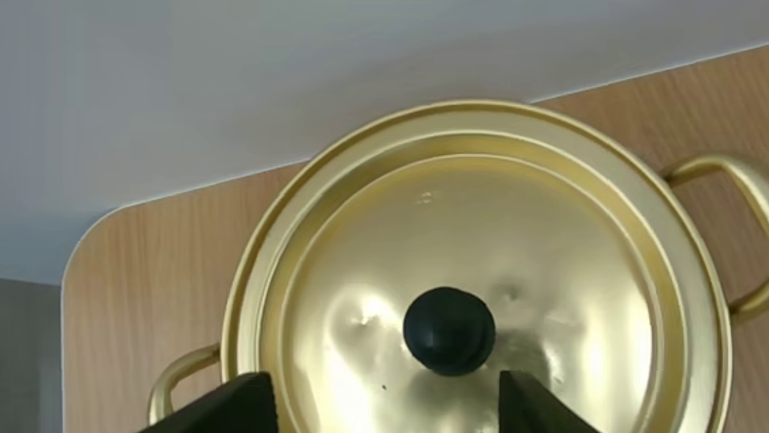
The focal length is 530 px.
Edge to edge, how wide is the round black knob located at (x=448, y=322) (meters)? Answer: 0.029 meters
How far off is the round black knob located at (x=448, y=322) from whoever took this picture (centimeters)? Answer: 15.6 centimeters
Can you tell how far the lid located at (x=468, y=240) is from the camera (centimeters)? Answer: 19.0 centimeters
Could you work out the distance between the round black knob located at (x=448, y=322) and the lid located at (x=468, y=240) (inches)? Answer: 1.7 inches
